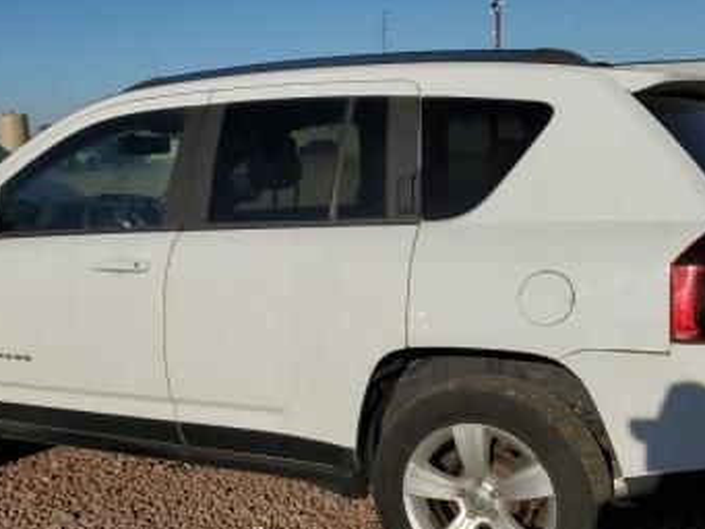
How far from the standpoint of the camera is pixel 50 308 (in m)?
3.76

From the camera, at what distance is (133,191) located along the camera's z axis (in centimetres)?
385

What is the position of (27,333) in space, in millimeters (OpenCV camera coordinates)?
(-1320, 281, 3839)

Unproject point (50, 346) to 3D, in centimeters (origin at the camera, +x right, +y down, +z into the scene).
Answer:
(-122, 33, 380)

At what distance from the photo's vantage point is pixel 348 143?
11.3 ft

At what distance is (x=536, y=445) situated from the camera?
9.84 feet

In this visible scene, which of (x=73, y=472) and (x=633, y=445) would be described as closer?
(x=633, y=445)

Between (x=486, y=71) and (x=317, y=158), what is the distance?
668 millimetres

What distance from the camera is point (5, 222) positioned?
13.3ft

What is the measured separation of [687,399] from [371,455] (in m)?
1.09

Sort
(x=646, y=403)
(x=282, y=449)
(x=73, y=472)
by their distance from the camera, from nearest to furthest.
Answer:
1. (x=646, y=403)
2. (x=282, y=449)
3. (x=73, y=472)

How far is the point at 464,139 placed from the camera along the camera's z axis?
10.7 feet

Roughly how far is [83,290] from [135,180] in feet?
1.62

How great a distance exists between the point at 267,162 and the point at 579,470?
1.58 meters

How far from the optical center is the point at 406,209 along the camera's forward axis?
3.26 m

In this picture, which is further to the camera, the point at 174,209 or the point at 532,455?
the point at 174,209

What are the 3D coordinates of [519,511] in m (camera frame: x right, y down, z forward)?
(0.59, 0.87, 3.33)

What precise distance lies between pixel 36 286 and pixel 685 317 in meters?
2.43

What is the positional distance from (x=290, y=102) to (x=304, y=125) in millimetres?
109

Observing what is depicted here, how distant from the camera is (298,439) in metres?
3.39

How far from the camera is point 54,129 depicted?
3.99 m

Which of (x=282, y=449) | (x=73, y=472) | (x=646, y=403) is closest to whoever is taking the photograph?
(x=646, y=403)

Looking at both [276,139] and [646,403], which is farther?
[276,139]
